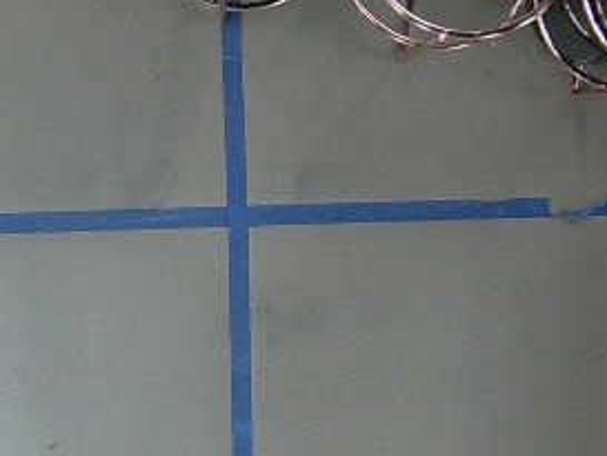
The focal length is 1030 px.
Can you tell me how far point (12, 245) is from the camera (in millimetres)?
493

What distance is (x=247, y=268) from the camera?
50.2 centimetres

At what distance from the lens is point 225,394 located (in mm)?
506

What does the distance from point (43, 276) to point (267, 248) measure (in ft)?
0.360

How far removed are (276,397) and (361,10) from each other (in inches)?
7.60

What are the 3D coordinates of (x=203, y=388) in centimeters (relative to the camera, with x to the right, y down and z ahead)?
(-4.9, 7.8, 50.5)

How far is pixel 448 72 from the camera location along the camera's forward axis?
19.77 inches

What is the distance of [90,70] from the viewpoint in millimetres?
489

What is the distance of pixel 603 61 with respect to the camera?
484 mm

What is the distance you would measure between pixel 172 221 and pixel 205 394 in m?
0.087

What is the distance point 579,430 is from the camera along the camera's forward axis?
52.1 cm

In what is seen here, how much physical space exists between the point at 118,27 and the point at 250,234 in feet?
0.388

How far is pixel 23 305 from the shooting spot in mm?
495

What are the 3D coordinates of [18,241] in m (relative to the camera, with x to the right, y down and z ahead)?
(-0.138, 0.006, 0.493)

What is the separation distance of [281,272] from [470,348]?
0.330ft

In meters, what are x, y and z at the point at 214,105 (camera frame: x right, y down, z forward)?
(-0.043, -0.059, 0.495)

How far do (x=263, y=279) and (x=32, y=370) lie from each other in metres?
0.121

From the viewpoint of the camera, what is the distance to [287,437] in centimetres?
51.0
